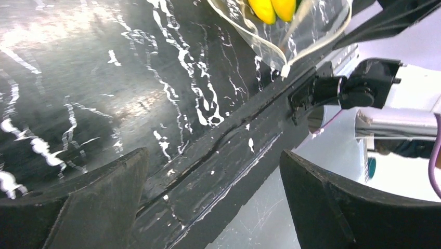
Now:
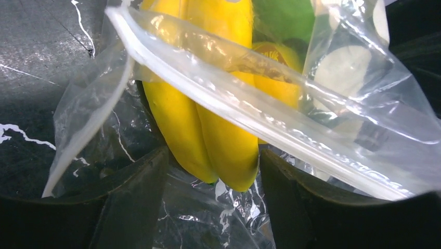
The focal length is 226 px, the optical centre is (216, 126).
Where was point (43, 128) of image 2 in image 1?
out of view
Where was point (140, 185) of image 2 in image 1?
on the gripper
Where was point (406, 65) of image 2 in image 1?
out of view
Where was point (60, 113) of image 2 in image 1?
out of view
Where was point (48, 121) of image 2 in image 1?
out of view
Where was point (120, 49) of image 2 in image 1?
out of view
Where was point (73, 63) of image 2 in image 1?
out of view
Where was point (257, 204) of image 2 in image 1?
[273, 61]
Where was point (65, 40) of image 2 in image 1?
out of view
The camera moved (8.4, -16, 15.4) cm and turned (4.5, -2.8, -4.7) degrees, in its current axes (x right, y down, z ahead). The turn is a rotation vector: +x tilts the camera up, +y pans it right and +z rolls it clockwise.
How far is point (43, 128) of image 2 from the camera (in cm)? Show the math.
In image 1: out of view, so can't triangulate
Depth by eye ≈ 12.2 cm
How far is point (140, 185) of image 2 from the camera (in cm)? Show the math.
In image 1: it moves with the camera, so can't triangulate
Depth by eye ≈ 9.6 cm
